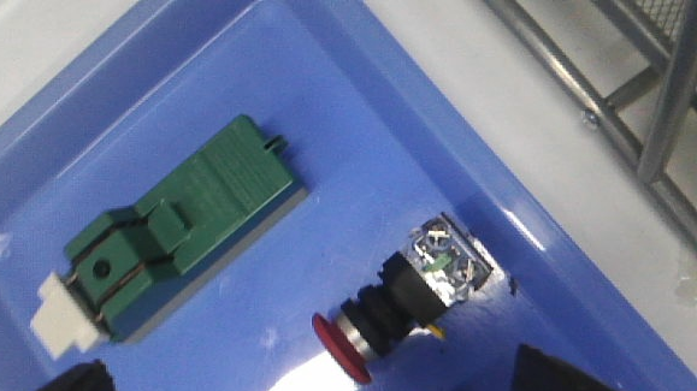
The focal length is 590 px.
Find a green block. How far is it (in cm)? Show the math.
Pixel: (145, 255)
Endpoints: (154, 186), (217, 264)
Apparent span = √((217 − 154)² + (264 − 186)²) = 100 px
True span ≈ 4.7 cm
Distance from the camera = focal length × true span ÷ apparent span = 590 × 4.7 ÷ 100 = 27.7 cm
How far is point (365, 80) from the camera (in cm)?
28.2
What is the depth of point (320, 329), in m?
0.258
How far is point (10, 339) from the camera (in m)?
0.316
